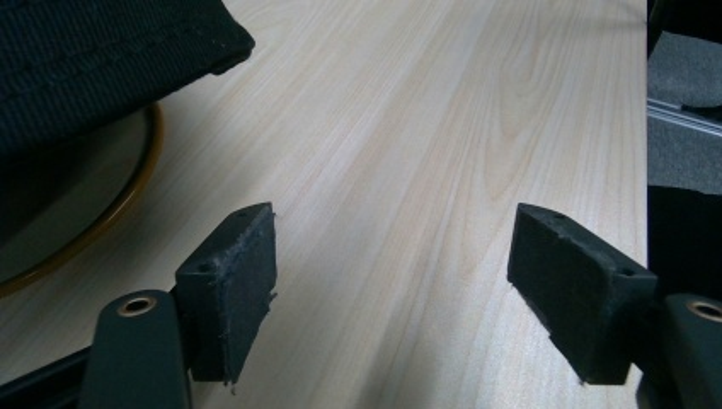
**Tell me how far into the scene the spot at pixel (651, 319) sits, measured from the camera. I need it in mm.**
68 mm

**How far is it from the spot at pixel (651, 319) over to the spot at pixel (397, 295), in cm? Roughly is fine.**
9 cm

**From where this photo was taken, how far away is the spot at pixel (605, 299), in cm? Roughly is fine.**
7 cm

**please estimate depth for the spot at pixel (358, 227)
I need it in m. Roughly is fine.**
0.16 m

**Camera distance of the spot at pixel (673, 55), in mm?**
1401 mm

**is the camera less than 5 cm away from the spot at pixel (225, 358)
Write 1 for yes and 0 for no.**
0

